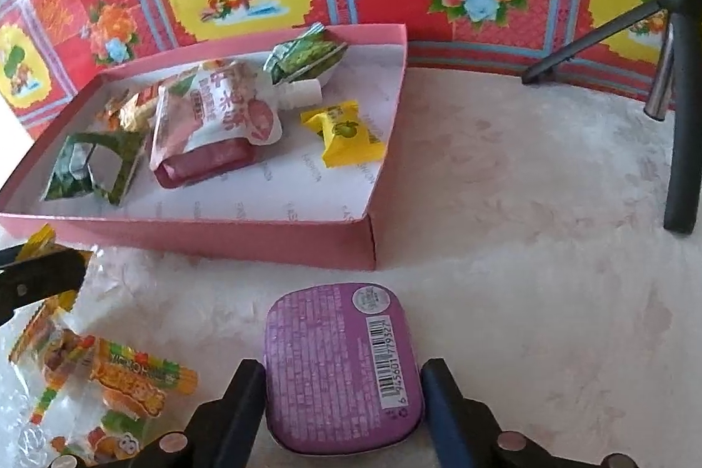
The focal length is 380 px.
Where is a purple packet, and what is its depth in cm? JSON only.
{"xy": [339, 356], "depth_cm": 11.4}
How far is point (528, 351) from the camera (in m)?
0.126
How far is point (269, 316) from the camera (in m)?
0.126
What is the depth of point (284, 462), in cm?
11.7
